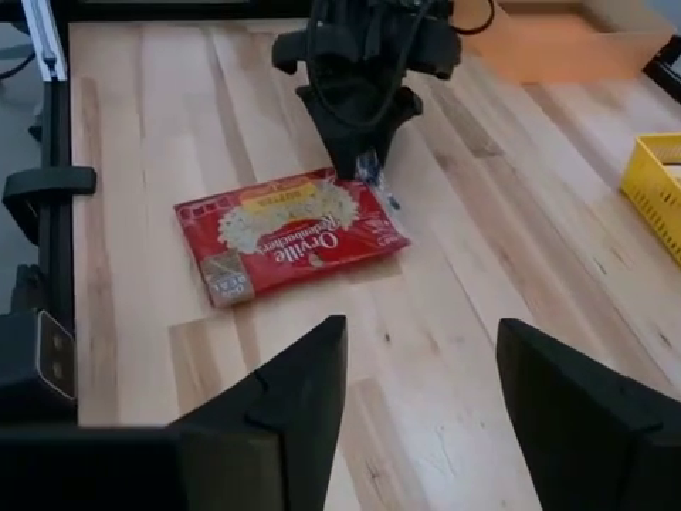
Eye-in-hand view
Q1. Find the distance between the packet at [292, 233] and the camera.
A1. 36.6cm

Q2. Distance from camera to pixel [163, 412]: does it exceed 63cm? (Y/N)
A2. N

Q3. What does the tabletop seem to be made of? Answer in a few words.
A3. Light-coloured wood

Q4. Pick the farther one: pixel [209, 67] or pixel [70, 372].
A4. pixel [209, 67]

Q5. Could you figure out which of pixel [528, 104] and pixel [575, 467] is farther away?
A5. pixel [528, 104]

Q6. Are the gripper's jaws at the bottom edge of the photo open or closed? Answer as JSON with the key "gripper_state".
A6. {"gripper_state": "open"}

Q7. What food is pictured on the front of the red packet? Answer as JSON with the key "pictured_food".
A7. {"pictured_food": "popcorn"}

